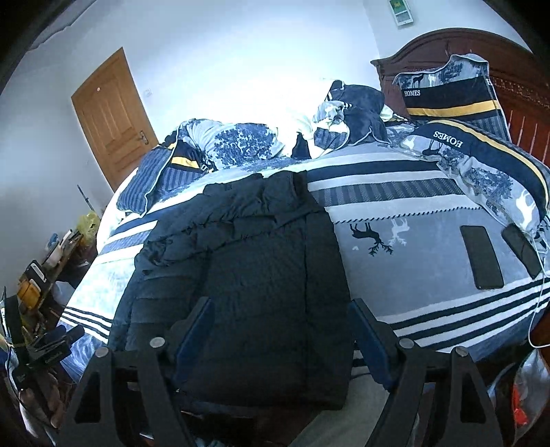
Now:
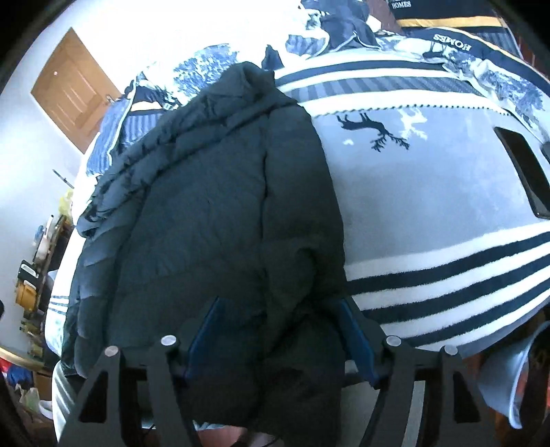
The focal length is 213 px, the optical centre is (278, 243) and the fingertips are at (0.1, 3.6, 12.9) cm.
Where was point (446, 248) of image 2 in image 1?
[403, 313]
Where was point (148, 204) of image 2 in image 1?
[215, 266]
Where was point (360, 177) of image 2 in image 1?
[360, 273]
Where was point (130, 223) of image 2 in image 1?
[198, 277]
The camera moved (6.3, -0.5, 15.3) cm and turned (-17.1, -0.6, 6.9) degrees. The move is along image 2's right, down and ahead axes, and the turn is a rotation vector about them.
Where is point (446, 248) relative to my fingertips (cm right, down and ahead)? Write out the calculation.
Same point in image 1: (403, 313)
Lens distortion: large, but it has little effect on this depth
With the camera's turn undone = (403, 313) rotated by (17.1, 0.6, -6.9) degrees = (404, 233)
Disparity in x = 404 - 446 = -42 px
Pixels from centre = 404 - 278 = 126 px
Depth = (focal length * move right - pixels from centre * move ahead) / disparity = (213 * 6.3 - 126 * 15.3) / (-42) = (1341.9 - 1927.8) / (-42) = -585.9 / (-42) = 13.9 cm
Right of the camera: about 14.2 cm
Down from the camera: about 0.4 cm
Offset = (right, down, depth) - fingertips = (14.2, 0.4, 13.9) - (0.1, 3.6, 12.9) = (14.1, -3.2, 1.0) cm
If I closed now, would that point be between the fingertips? no
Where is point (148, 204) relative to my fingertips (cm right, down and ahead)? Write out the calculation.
Same point in image 1: (215, 266)
Lens distortion: too large to triangulate
Estimated depth: about 26.1 cm
Right of the camera: about -18.9 cm
Down from the camera: about -5.7 cm
Offset = (right, down, depth) - fingertips = (-18.9, -5.7, 26.1) - (0.1, 3.6, 12.9) = (-19.0, -9.3, 13.2) cm
If I closed now, would that point be between the fingertips? no
